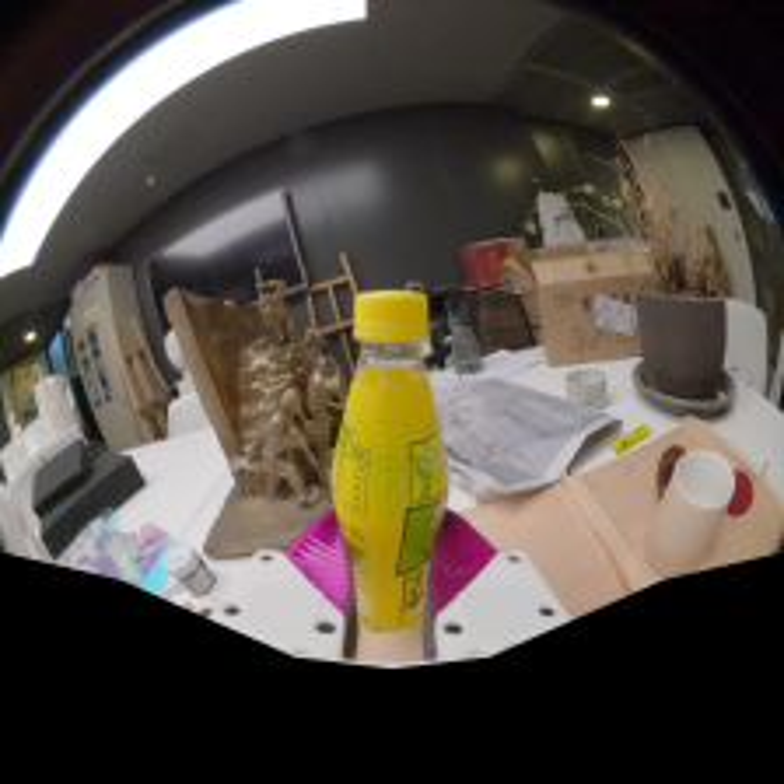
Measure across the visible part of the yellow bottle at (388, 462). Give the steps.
Actual size ≈ 4.2 cm
Endpoints: (334, 462), (446, 462)
Size in the image = 446 - 334 = 112 px
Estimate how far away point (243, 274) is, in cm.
209.2
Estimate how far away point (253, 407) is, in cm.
48.7
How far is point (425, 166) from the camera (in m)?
1.990
